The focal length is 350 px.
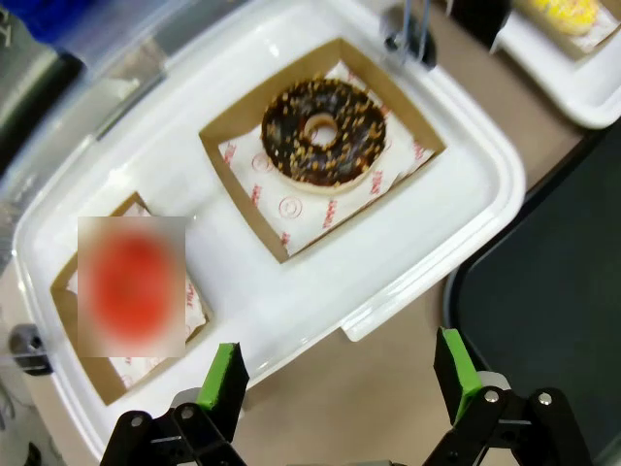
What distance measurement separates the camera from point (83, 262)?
0.947 feet

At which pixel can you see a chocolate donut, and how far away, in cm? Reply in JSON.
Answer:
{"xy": [325, 131], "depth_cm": 26.4}

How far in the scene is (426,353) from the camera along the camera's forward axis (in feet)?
0.80

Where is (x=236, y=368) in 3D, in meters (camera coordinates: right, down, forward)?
(-0.028, 0.050, 0.127)

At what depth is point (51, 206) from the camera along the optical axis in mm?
324

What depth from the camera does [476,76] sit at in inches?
10.43

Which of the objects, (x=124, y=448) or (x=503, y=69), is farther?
(x=503, y=69)

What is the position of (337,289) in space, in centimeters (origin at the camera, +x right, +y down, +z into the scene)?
(2.0, 3.8, 25.7)

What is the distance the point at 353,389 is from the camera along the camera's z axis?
0.25 m

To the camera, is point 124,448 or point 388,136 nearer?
point 124,448

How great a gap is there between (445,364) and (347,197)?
16.2 centimetres

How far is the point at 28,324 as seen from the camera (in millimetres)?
275

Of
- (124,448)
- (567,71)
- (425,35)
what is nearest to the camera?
(124,448)

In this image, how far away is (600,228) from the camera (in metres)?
0.23

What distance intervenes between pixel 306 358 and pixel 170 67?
0.981 feet

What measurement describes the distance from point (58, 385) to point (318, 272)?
0.965ft

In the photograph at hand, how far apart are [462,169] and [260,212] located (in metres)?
0.16

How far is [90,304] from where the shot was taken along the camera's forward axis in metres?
0.27
